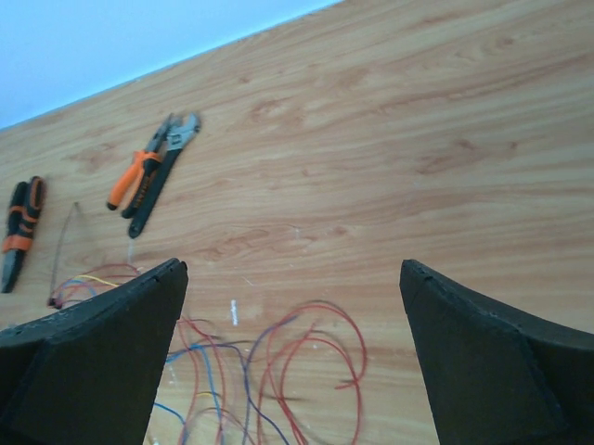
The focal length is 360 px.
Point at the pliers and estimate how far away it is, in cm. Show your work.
Location: (147, 173)
Edge pixels: (123, 216), (179, 118)
Size in the image = sqrt((179 - 123)^2 + (216 - 118)^2) = 113 px
Physical size ≈ 16.0 cm
Distance from the camera = focal length * physical size / size in the image = 360 * 16.0 / 113 = 51.0 cm
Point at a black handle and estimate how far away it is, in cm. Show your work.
Location: (143, 212)
Edge pixels: (131, 237), (174, 150)
Size in the image = sqrt((174 - 131)^2 + (237 - 150)^2) = 97 px
Physical size ≈ 13.0 cm
Distance from the camera = focal length * physical size / size in the image = 360 * 13.0 / 97 = 48.2 cm
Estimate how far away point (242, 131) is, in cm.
46.6
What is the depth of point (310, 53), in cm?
47.2
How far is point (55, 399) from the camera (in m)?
0.070
